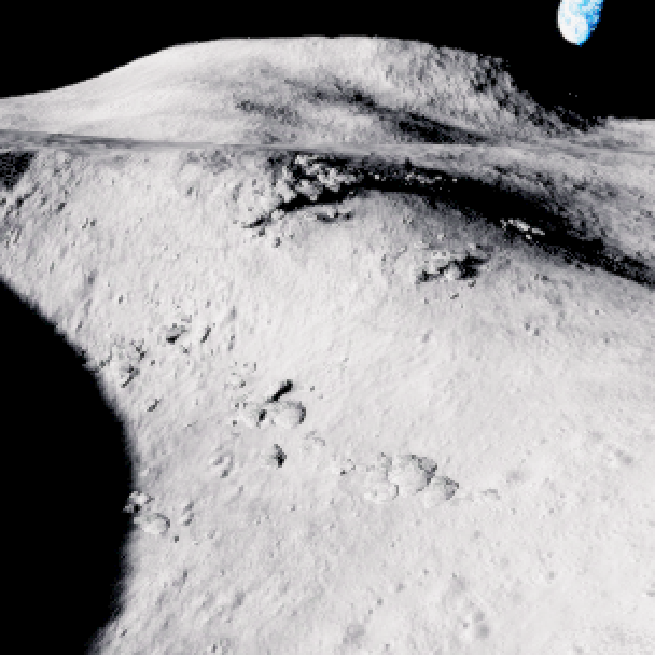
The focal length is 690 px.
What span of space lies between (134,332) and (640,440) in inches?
1163

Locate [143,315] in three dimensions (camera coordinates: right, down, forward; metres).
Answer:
(-10.83, -0.61, 43.05)

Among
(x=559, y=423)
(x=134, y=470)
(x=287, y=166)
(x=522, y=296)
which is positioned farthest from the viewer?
(x=287, y=166)

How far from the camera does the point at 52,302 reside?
44441 mm

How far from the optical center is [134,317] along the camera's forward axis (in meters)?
43.0

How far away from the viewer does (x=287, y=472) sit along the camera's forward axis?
2961cm

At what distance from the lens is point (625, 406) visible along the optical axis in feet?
82.7

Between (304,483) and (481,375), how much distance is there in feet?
31.5

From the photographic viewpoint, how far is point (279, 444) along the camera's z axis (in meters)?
31.9

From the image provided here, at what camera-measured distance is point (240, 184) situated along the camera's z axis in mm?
50856

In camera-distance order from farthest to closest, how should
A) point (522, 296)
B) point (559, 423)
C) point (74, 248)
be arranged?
point (74, 248), point (522, 296), point (559, 423)

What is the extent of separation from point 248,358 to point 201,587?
53.8 ft

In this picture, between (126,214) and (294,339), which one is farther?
(126,214)

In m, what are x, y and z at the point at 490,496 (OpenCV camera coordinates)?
(5.66, 5.87, 23.07)

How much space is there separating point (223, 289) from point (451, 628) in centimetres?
2914

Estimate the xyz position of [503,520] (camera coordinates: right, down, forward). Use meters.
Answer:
(5.71, 6.25, 21.49)

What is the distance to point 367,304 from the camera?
131 ft

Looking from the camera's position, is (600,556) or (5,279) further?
(5,279)

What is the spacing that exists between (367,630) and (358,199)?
1386 inches

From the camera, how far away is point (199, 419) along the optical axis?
3548cm

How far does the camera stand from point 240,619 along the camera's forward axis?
70.4 ft

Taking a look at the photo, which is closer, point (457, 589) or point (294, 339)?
point (457, 589)

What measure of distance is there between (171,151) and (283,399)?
30.5 metres
